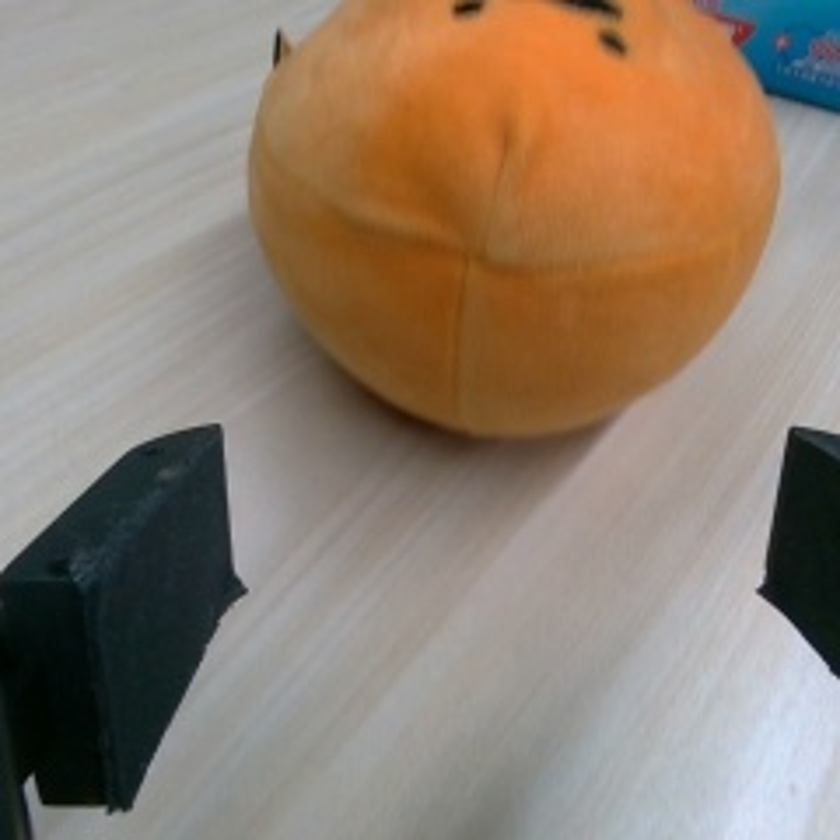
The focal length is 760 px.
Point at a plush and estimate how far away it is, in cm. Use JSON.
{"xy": [512, 155], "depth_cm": 13.0}
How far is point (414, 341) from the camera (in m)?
0.155
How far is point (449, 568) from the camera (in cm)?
17.9
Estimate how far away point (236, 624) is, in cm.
16.5
